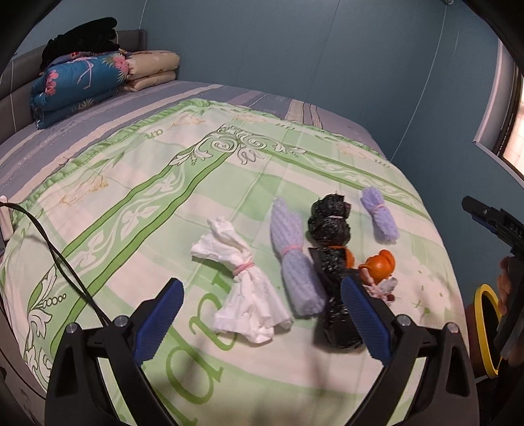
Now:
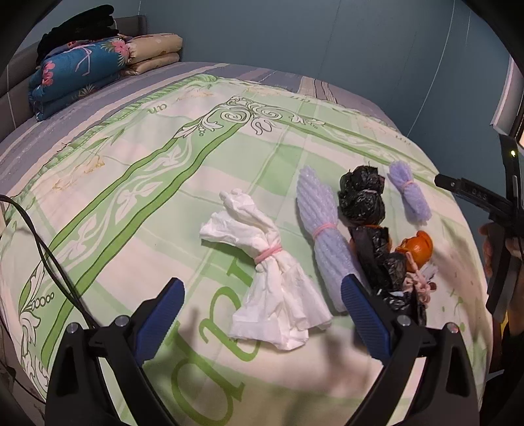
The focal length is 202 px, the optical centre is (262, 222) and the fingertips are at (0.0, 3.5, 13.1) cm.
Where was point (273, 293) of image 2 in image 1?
[245, 297]
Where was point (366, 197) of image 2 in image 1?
[331, 222]
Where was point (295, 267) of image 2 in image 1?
[263, 279]
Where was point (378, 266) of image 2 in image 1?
[332, 279]
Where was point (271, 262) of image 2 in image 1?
[245, 274]
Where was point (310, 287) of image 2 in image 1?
[275, 295]
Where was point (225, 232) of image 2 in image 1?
[210, 251]
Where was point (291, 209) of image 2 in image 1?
[267, 232]
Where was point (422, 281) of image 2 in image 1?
[379, 293]
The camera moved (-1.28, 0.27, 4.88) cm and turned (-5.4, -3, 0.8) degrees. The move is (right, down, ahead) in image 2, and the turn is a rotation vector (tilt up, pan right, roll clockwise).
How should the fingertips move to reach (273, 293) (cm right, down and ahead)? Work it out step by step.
In image 1: (245, 297)
Lens distortion: too large to triangulate
Estimated depth ≈ 13.9 cm
Right of the camera ≈ 0.8 cm
Down from the camera ≈ 5.1 cm
Offset = (right, down, depth) − fingertips = (0.8, 5.1, 13.9) − (0.0, 3.5, 13.1) = (0.8, 1.6, 0.8) cm
Between the fingers? maybe
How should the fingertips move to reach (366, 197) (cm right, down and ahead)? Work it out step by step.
In image 1: (331, 222)
Lens distortion: too large to triangulate
Estimated depth ≈ 21.6 cm
Right of the camera ≈ 12.4 cm
Down from the camera ≈ -3.0 cm
Offset = (right, down, depth) − fingertips = (12.4, -3.0, 21.6) − (0.0, 3.5, 13.1) = (12.4, -6.5, 8.5) cm
Between the fingers? no
